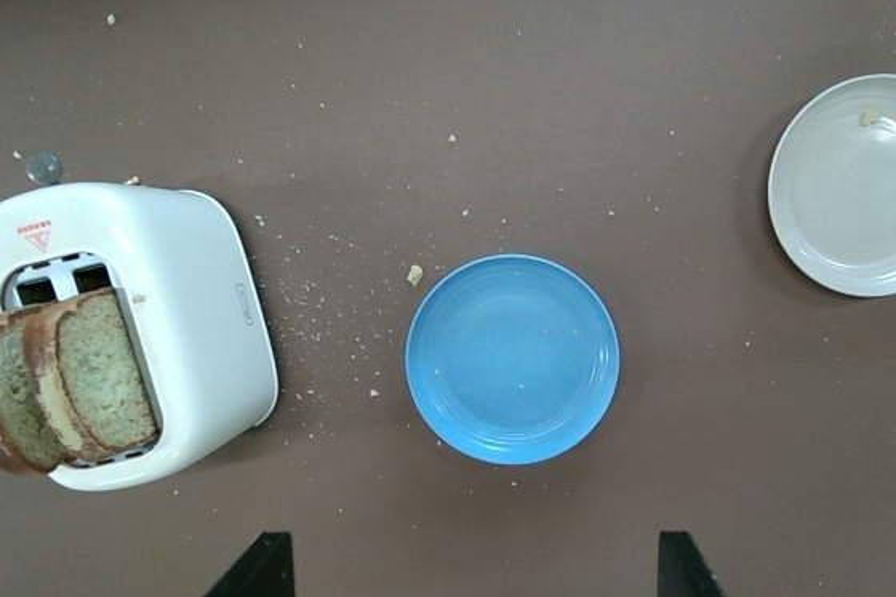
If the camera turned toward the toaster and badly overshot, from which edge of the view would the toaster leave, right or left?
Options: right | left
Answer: right
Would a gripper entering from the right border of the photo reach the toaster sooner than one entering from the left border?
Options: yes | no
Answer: no
